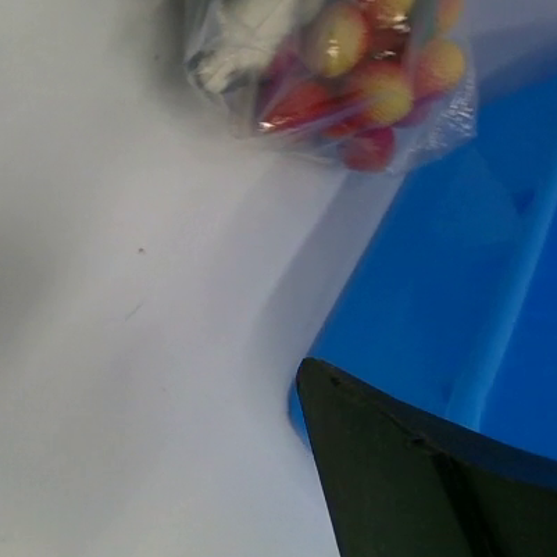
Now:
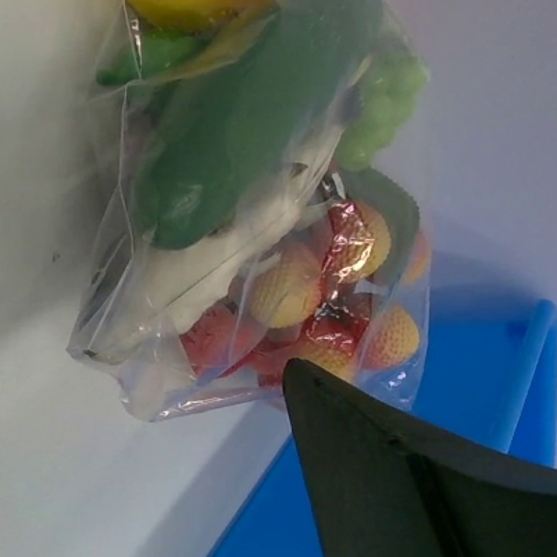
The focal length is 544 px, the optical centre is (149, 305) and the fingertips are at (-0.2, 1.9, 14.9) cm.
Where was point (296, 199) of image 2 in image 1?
out of view
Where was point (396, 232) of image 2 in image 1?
out of view
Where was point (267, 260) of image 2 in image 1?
[315, 4]
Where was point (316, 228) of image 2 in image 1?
out of view
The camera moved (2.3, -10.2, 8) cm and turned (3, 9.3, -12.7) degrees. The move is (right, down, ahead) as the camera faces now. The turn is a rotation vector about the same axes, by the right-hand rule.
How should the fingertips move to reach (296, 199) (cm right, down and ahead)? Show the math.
Match in image 1: out of view, so can't triangulate
Depth by eye ≈ 20.2 cm
Right of the camera = (x - centre x) · depth / focal length = (296 - 149) · 20.2 / 544 = 5.5 cm
Down from the camera = (y - centre y) · depth / focal length = (199 - 305) · 20.2 / 544 = -3.9 cm
From the fingertips = (right, down, depth) - fingertips = (5.5, -3.9, 20.2) - (-0.2, 1.9, 14.9) = (5.7, -5.8, 5.3) cm
Is that point where the fingertips would close? no
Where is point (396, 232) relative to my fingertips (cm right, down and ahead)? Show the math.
Match in image 1: out of view, so can't triangulate
Depth by eye ≈ 24.3 cm
Right of the camera = (x - centre x) · depth / focal length = (396 - 149) · 24.3 / 544 = 11.0 cm
Down from the camera = (y - centre y) · depth / focal length = (232 - 305) · 24.3 / 544 = -3.3 cm
From the fingertips = (right, down, depth) - fingertips = (11.0, -3.3, 24.3) - (-0.2, 1.9, 14.9) = (11.2, -5.2, 9.4) cm
Is that point where the fingertips would close? no
